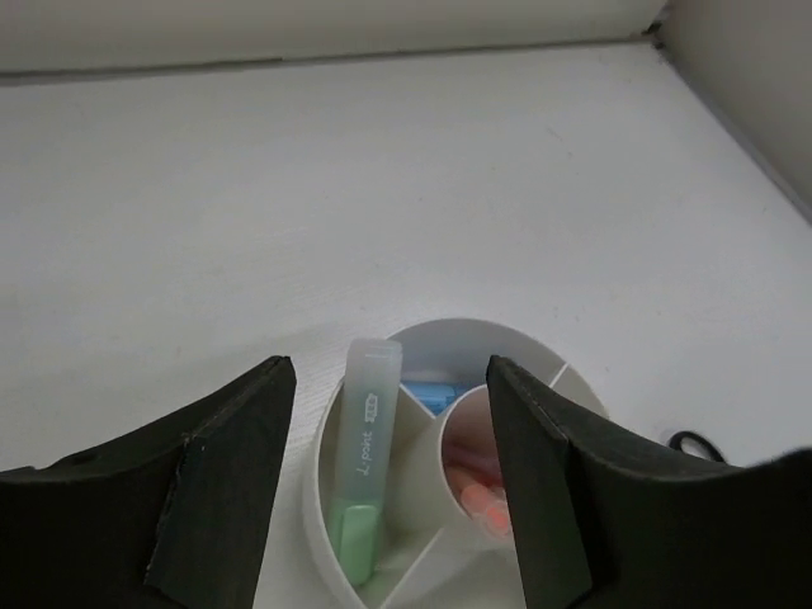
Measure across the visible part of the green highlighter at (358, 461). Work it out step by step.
Actual span ≈ 2.2 cm
Endpoints: (336, 458), (387, 465)
Span in pixels = √((387 - 336)² + (465 - 458)²) = 51 px
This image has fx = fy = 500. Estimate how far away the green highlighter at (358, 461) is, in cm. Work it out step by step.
Distance from the camera = focal length × actual span / span in pixels = 500 × 2.2 / 51 = 21.6 cm
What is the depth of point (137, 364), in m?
0.280
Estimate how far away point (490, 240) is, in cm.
40.2
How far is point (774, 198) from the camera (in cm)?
55.5
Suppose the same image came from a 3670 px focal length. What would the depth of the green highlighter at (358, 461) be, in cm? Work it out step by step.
Distance from the camera = focal length × actual span / span in pixels = 3670 × 2.2 / 51 = 158.3 cm
